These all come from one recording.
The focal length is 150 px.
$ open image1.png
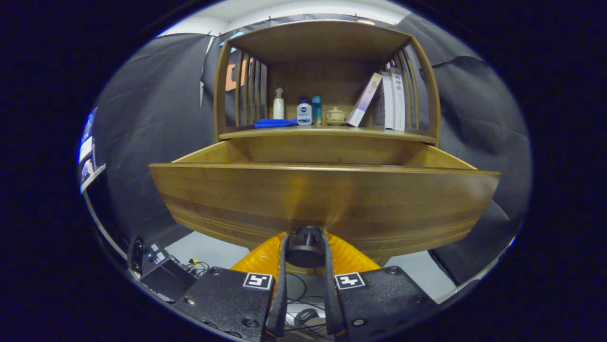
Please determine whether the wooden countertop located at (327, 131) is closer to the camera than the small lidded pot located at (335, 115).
yes

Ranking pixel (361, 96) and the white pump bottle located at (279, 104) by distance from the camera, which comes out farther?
the white pump bottle located at (279, 104)

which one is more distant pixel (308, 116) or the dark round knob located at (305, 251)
pixel (308, 116)

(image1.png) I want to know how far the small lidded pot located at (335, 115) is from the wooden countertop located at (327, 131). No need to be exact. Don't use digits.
twenty-eight centimetres

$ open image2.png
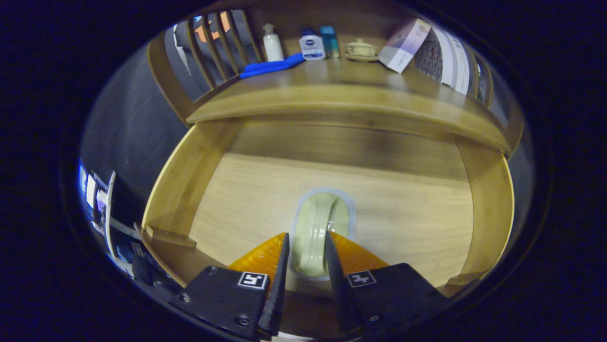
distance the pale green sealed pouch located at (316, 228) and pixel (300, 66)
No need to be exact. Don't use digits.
thirty-six centimetres

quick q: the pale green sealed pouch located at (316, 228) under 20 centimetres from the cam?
yes

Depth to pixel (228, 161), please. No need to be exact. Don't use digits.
twenty-eight centimetres

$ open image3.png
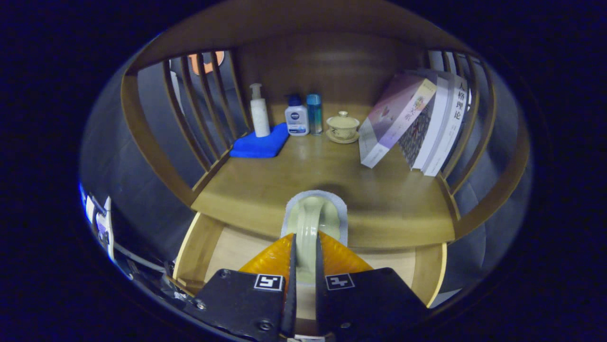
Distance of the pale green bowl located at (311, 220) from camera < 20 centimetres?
yes

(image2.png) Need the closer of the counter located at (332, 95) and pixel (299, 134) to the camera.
the counter located at (332, 95)

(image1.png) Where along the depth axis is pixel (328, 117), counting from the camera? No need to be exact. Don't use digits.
fifty-three centimetres

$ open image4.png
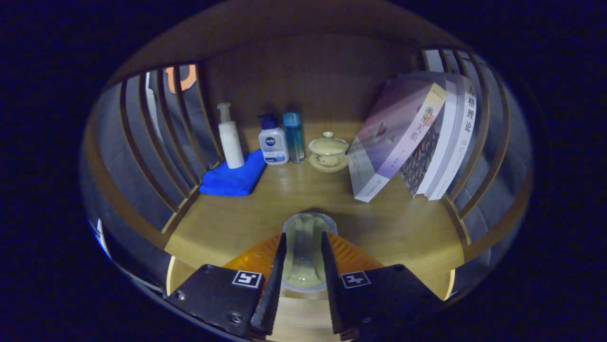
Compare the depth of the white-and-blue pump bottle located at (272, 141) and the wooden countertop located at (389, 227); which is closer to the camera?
the wooden countertop

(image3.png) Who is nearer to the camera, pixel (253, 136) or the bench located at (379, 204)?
the bench located at (379, 204)

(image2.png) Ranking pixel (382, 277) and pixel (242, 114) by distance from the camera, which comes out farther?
pixel (242, 114)

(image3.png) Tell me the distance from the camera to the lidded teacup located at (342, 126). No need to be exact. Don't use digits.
thirty-three centimetres

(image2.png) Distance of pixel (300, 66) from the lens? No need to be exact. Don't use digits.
twenty-six centimetres

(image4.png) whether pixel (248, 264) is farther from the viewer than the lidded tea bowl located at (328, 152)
no

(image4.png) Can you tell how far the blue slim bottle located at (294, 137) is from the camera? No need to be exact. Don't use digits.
thirty-two centimetres

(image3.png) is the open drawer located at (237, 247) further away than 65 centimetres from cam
no

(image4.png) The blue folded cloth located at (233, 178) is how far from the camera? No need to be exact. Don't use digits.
twenty-nine centimetres

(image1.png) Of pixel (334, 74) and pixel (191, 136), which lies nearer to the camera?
pixel (334, 74)

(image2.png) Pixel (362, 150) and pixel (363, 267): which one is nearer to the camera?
pixel (363, 267)

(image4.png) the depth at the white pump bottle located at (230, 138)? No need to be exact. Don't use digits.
thirty-one centimetres

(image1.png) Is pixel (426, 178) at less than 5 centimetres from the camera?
no

